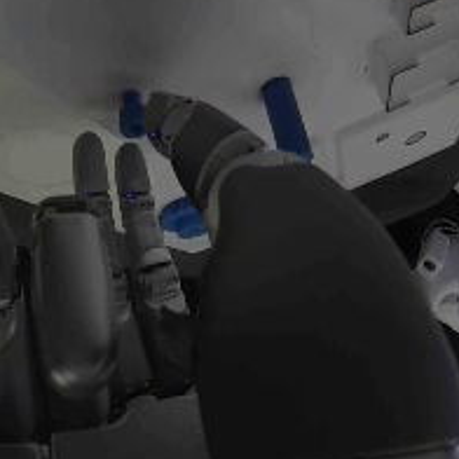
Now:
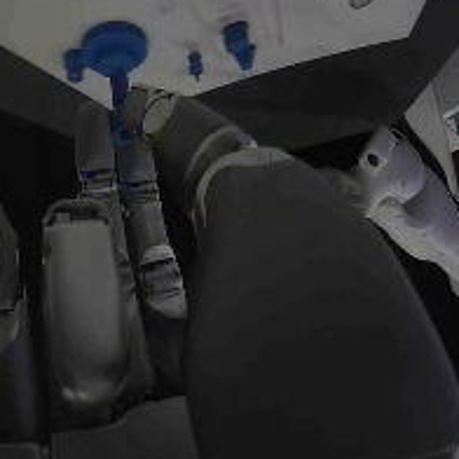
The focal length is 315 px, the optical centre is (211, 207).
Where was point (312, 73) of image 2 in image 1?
[367, 191]
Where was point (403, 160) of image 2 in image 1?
[458, 255]
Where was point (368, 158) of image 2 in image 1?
[425, 264]
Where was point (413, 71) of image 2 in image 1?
[458, 162]
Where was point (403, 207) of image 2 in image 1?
out of view
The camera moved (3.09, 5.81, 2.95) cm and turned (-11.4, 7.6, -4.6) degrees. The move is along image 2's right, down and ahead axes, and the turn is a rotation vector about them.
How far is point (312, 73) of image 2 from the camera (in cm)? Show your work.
In image 1: (367, 191)
Lens distortion: too large to triangulate
Depth ≈ 39.9 cm
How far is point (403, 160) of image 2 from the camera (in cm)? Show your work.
In image 1: (458, 255)
Lens distortion: too large to triangulate
Depth ≈ 40.9 cm
